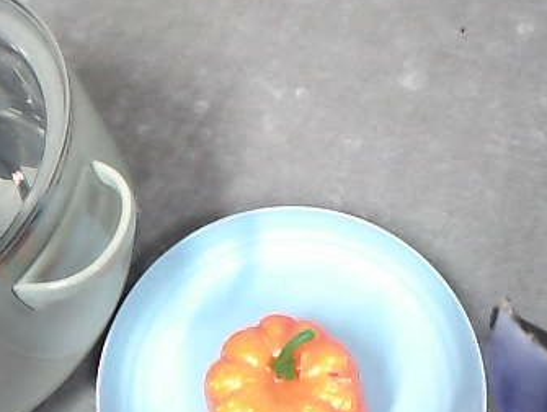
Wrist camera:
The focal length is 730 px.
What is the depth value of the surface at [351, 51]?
20.5 inches
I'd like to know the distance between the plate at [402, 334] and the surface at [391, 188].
3.8 inches
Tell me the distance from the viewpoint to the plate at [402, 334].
16.2 inches
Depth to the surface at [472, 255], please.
17.1 inches
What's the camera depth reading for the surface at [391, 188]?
18.2 inches
